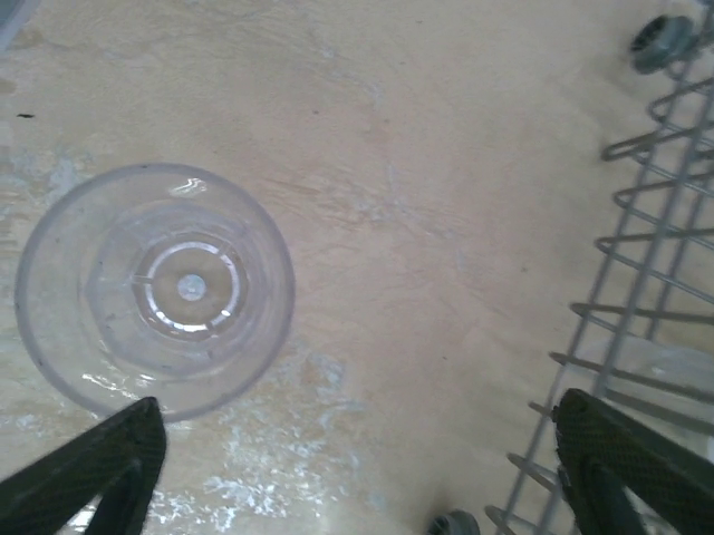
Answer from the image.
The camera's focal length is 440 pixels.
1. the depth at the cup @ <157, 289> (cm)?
about 22 cm
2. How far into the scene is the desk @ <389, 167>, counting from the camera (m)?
about 0.25 m
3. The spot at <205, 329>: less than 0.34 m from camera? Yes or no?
yes
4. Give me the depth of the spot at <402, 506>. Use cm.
about 25 cm
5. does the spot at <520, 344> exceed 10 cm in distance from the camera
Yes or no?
yes
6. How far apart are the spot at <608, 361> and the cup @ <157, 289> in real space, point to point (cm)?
about 22 cm
